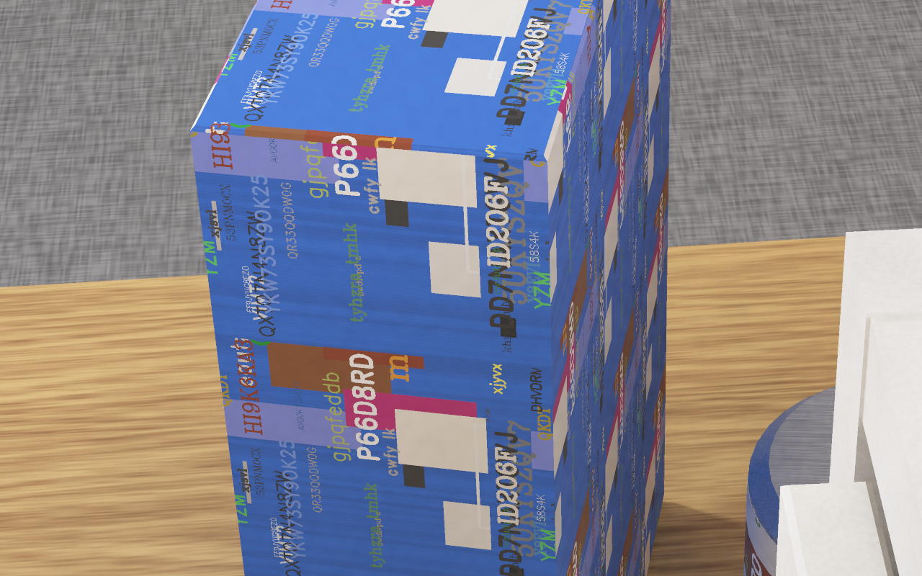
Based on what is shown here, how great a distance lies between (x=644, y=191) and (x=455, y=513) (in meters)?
0.117

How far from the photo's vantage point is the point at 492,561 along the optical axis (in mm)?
495

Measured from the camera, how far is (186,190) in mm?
2100

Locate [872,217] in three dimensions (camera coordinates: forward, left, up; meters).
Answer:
(2.034, -0.327, 0.056)

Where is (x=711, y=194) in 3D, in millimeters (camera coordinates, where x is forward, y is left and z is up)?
(2068, -202, 76)

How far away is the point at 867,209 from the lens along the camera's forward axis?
2.043 m

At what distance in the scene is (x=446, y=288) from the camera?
1.496 feet

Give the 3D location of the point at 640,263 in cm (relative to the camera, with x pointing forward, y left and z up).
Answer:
(58.3, -4.1, 0.5)

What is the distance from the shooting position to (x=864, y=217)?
2035mm

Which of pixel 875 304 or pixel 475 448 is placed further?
pixel 475 448

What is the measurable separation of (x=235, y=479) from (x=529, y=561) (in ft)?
0.194

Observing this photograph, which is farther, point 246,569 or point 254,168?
point 246,569

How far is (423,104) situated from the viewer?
1.472 ft

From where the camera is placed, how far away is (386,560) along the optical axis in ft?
1.642

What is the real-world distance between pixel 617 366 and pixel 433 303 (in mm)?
108

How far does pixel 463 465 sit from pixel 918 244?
0.156 metres

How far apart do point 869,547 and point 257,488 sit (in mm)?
193

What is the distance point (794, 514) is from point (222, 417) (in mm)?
406

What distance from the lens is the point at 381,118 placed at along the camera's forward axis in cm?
44.6

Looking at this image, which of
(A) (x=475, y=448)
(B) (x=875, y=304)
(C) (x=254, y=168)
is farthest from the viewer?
(A) (x=475, y=448)

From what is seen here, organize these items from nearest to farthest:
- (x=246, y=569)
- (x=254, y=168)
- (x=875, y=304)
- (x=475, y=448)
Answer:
(x=875, y=304), (x=254, y=168), (x=475, y=448), (x=246, y=569)

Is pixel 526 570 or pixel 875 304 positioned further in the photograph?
pixel 526 570

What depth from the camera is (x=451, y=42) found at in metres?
0.465
